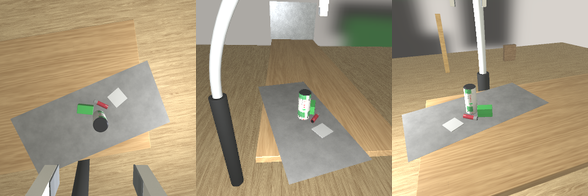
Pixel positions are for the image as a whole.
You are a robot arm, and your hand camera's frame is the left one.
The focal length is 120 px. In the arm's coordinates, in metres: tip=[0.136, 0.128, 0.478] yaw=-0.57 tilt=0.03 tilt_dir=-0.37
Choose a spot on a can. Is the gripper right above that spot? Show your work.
Can: pixel (99, 121)
Going straight down, the gripper lands at: (93, 107)
Gap right in the image: about 0.020 m
Gap up in the image: about -0.024 m
Image right, in the arm's axes = (cos(yaw), sin(yaw)) = (cos(-0.57), sin(-0.57)) = (0.842, -0.540)
Image up, in the arm's axes = (-sin(yaw), cos(yaw)) = (0.540, 0.842)
Move = gap right * image right + gap up * image up = 0.020 * (0.842, -0.540) + (-0.024) * (0.540, 0.842) = (0.004, -0.031) m
Goal = tip + move = (0.136, 0.128) + (0.004, -0.031) = (0.140, 0.097) m
Length of the move = sqrt(0.004^2 + (-0.031)^2) = 0.031 m
Lined up (within 0.02 m)? 0.031 >= 0.02, so no
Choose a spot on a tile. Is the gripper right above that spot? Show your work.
Tile: pixel (117, 97)
Going straight down, the gripper lands at: (93, 107)
Gap right in the image: about 0.105 m
Gap up in the image: about 0.046 m
Image right, in the arm's axes = (cos(yaw), sin(yaw)) = (cos(-0.57), sin(-0.57)) = (0.842, -0.540)
Image up, in the arm's axes = (-sin(yaw), cos(yaw)) = (0.540, 0.842)
Move = gap right * image right + gap up * image up = 0.105 * (0.842, -0.540) + 0.046 * (0.540, 0.842) = (0.113, -0.018) m
Goal = tip + move = (0.136, 0.128) + (0.113, -0.018) = (0.249, 0.110) m
Length of the move = sqrt(0.113^2 + (-0.018)^2) = 0.114 m
Lined up (within 0.02 m)? 0.114 >= 0.02, so no
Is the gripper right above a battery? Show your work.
Battery: pixel (100, 104)
Going straight down, the gripper lands at: (93, 107)
Gap right in the image: about 0.031 m
Gap up in the image: about 0.017 m
Image right, in the arm's axes = (cos(yaw), sin(yaw)) = (cos(-0.57), sin(-0.57)) = (0.842, -0.540)
Image up, in the arm's axes = (-sin(yaw), cos(yaw)) = (0.540, 0.842)
Move = gap right * image right + gap up * image up = 0.031 * (0.842, -0.540) + 0.017 * (0.540, 0.842) = (0.035, -0.002) m
Goal = tip + move = (0.136, 0.128) + (0.035, -0.002) = (0.171, 0.126) m
Length of the move = sqrt(0.035^2 + (-0.002)^2) = 0.035 m
Lined up (within 0.02 m)? 0.035 >= 0.02, so no
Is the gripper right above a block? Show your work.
Block: pixel (85, 109)
Going straight down, the gripper lands at: (93, 107)
Gap right in the image: about -0.034 m
Gap up in the image: about 0.001 m
Image right, in the arm's axes = (cos(yaw), sin(yaw)) = (cos(-0.57), sin(-0.57)) = (0.842, -0.540)
Image up, in the arm's axes = (-sin(yaw), cos(yaw)) = (0.540, 0.842)
Move = gap right * image right + gap up * image up = -0.034 * (0.842, -0.540) + 0.001 * (0.540, 0.842) = (-0.028, 0.019) m
Goal = tip + move = (0.136, 0.128) + (-0.028, 0.019) = (0.108, 0.147) m
Length of the move = sqrt((-0.028)^2 + 0.019^2) = 0.034 m
Lined up (within 0.02 m)? 0.034 >= 0.02, so no
